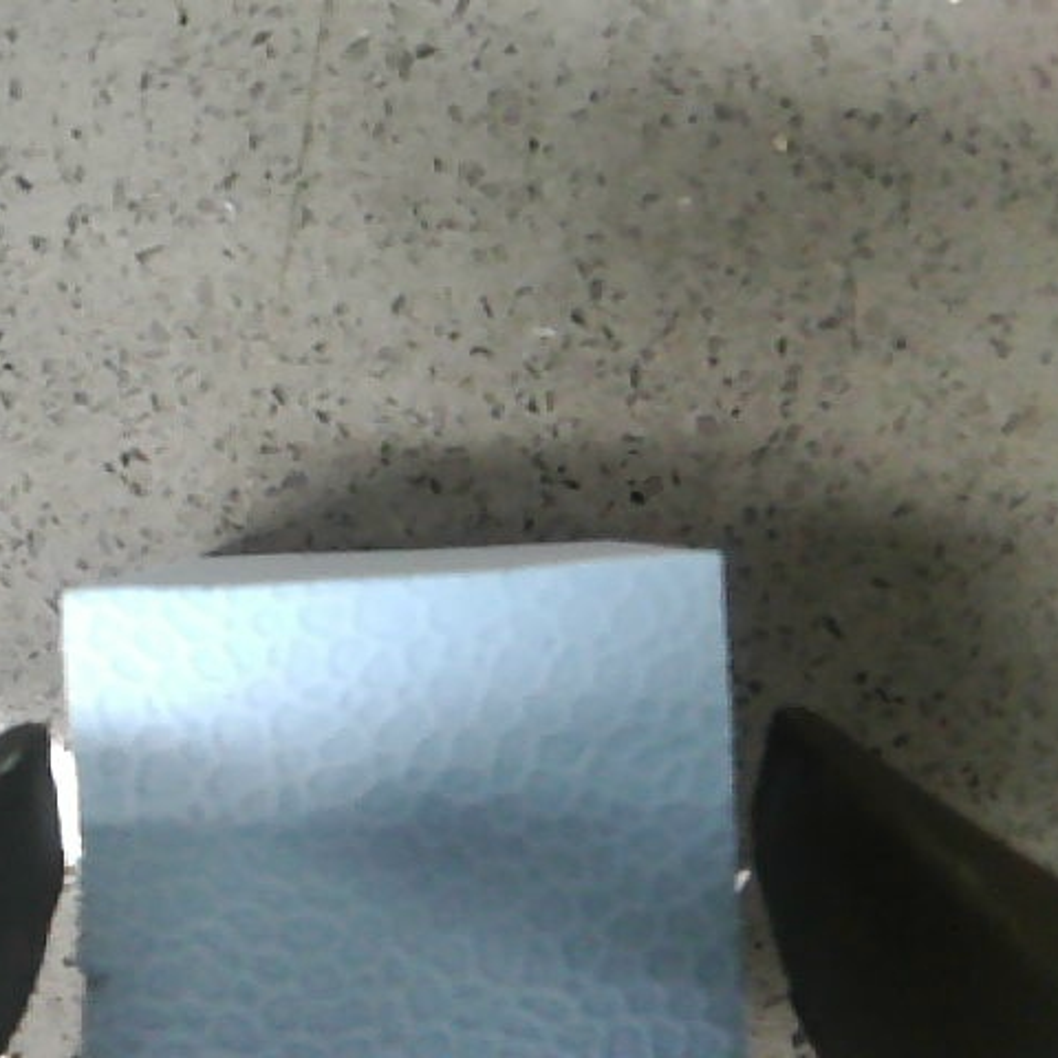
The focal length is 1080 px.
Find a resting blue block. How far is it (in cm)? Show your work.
Position in the image: (408, 792)
Opposite edges: (82, 822), (729, 797)
Apparent size = √((729 − 82)² + (822 − 797)²) = 647 px
Physical size ≈ 5.8 cm
Distance from the camera = focal length × physical size ÷ apparent size = 1080 × 5.8 ÷ 647 = 9.7 cm
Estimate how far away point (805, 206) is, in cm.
15.9
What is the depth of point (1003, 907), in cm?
7.8
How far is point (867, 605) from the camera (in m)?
0.157
